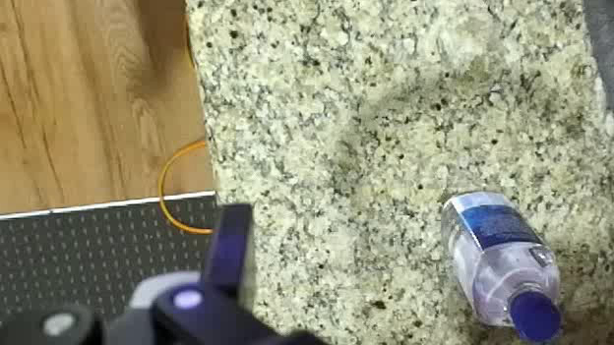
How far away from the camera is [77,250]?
1626 mm

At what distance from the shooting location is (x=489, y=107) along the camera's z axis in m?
0.616

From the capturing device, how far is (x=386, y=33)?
0.596 meters

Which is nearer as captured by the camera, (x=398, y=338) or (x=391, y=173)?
(x=391, y=173)

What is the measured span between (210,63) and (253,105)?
0.050 metres

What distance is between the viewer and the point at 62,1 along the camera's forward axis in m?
1.454

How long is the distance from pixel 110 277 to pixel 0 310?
0.271 meters

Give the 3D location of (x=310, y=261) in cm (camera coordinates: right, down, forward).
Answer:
(0.3, 8.2, 66.0)

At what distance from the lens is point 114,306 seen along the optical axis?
167.2 cm

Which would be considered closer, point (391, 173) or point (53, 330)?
point (53, 330)

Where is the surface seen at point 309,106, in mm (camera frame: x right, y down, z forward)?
(2, -56, 614)

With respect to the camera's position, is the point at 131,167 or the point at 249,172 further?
the point at 131,167

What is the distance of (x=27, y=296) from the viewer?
1661mm

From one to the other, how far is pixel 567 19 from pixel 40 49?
1178 mm

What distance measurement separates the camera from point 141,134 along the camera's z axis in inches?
60.66

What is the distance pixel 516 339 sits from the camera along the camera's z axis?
689mm

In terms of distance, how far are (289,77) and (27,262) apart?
4.044 feet

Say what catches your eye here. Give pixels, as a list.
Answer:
- clear bottle [497, 253]
